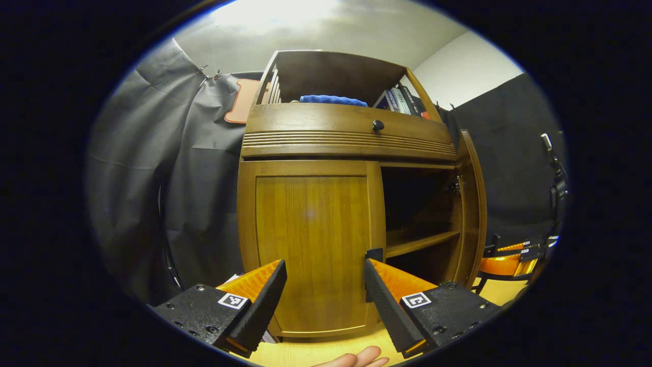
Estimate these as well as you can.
> How far off is the blue cloth at (331, 100) from whoever took this picture? Tell me briefly.
I'd estimate 8.3 inches.
> So how far away from us is the cabinet at (351, 137) in this picture? Tell me briefly.
Looks like 7.2 inches.
> Give me the depth of pixel (300, 307). Tell me briefly.
Estimated at 5.2 inches.
> What is the distance between the camera and pixel (310, 222)? Tell me briefly.
The camera is 6.0 inches from pixel (310, 222).
> How far does the camera sit from the round knob at (378, 124)? Tell me briefly.
7.2 inches.
> I'd like to know how much farther pixel (367, 137) is than pixel (338, 219) from where the camera is. Tell me briefly.
About 1.1 inches.
